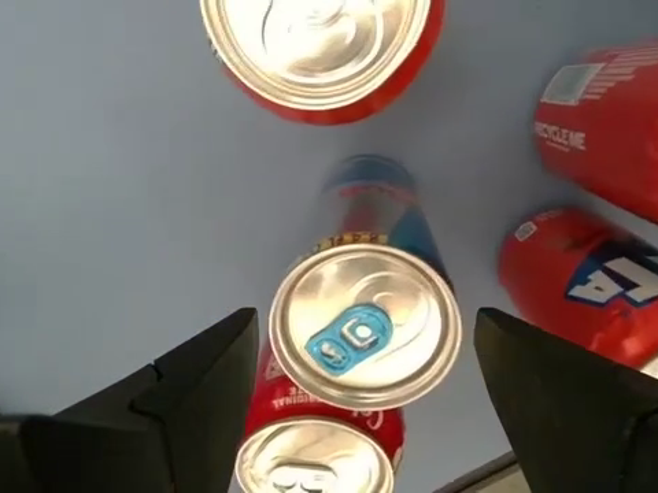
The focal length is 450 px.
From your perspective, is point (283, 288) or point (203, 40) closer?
point (283, 288)

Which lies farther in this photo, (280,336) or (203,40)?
(203,40)

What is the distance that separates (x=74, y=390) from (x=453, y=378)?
26.4 cm

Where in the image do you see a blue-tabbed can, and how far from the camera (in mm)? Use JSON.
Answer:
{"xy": [362, 329], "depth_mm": 121}

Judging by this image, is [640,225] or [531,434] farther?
[640,225]

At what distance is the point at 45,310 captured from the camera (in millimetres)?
287

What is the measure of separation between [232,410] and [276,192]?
174 millimetres

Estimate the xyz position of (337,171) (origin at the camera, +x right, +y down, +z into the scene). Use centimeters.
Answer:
(0.5, -3.9, 23.5)

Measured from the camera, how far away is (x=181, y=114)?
0.234m

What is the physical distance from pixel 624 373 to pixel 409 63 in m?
0.079

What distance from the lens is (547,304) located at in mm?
183

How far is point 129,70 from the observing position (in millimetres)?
225

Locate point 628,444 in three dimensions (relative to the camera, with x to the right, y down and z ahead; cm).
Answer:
(4.1, 2.7, 6.0)

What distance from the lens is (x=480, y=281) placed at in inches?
10.29

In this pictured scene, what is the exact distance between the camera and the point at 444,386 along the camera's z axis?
0.921 ft

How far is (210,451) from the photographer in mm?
75

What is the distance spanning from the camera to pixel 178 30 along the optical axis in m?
0.217

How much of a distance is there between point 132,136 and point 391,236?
0.589 ft
